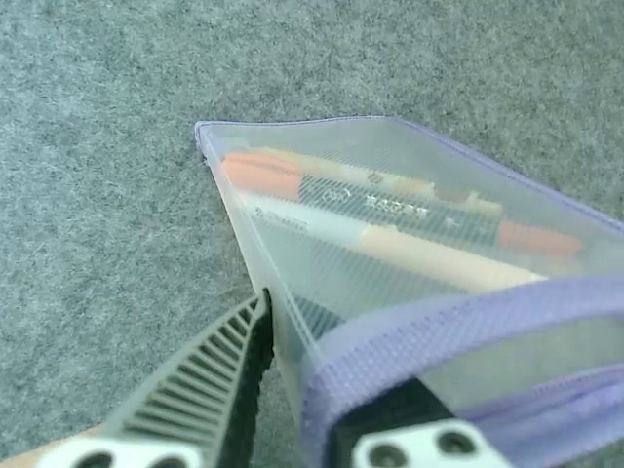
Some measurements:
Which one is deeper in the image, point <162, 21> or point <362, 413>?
point <162, 21>

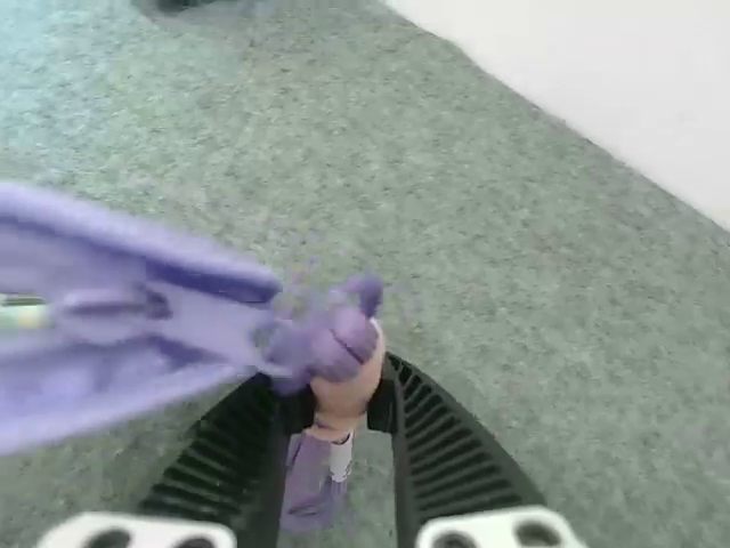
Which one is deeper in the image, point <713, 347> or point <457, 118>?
point <457, 118>

